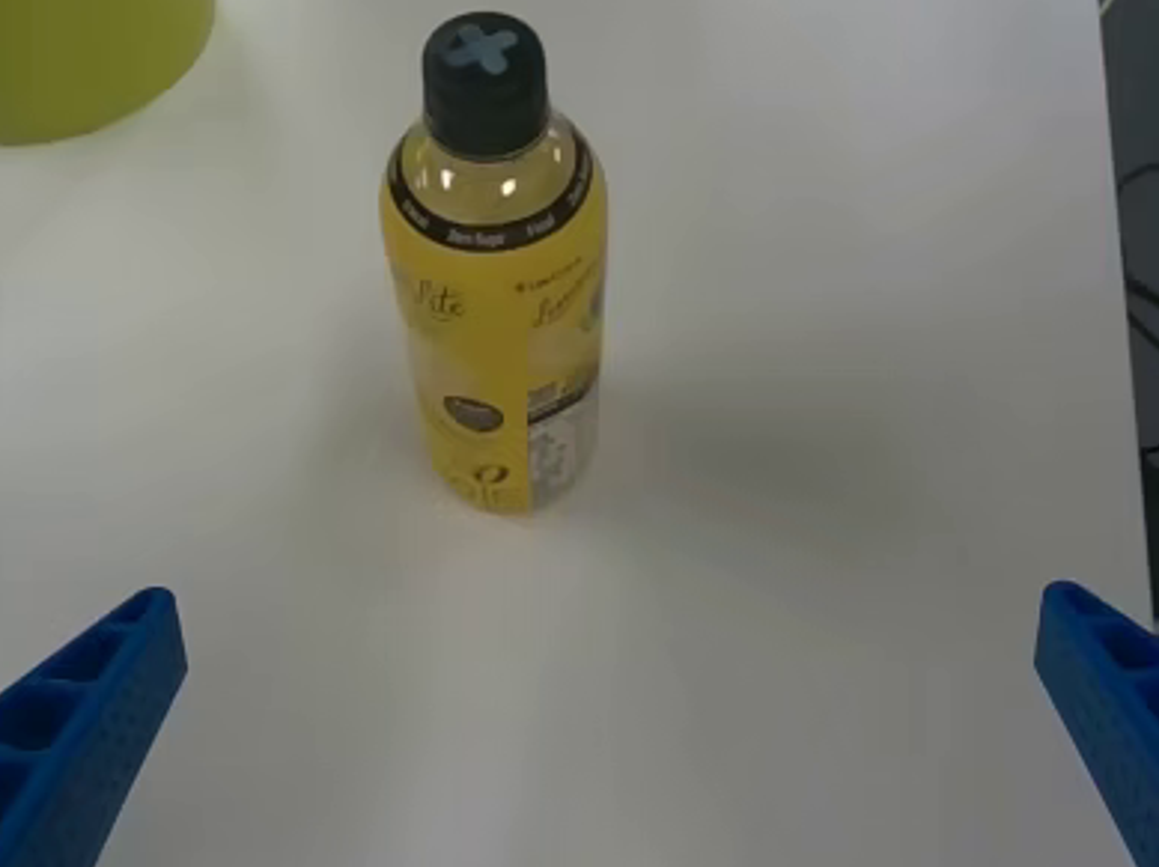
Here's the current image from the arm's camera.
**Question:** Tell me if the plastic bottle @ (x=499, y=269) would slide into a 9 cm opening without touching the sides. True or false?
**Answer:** true

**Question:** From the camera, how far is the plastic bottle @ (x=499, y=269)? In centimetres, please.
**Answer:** 30.6

